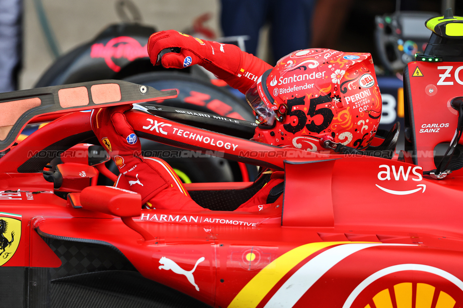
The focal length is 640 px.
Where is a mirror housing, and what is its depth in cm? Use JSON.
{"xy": [116, 204], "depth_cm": 129.8}
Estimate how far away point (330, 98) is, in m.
1.540
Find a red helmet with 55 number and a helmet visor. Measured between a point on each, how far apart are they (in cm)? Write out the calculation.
Red helmet with 55 number: at (318, 100), depth ~ 154.3 cm
Helmet visor: at (260, 104), depth ~ 163.1 cm
Difference in the image plane ~ 13.6 cm
Depth difference = 163.1 - 154.3 = 8.8 cm
Straight-line distance = sqrt(difference in the image plane**2 + depth difference**2) = sqrt(13.6**2 + 8.8**2) = 16.2 cm
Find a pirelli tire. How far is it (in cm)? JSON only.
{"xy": [198, 102], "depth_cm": 211.4}
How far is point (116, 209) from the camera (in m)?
1.300
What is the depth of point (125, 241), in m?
1.379
